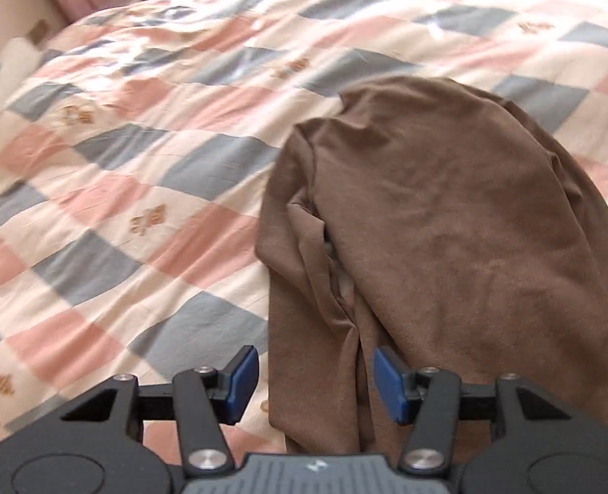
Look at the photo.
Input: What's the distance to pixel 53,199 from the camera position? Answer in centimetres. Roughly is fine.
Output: 58 cm.
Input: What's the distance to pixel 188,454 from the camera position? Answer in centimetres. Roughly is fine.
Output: 6 cm.
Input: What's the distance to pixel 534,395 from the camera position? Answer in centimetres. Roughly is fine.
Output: 8 cm.
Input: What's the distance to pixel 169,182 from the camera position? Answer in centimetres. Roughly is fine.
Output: 56 cm.
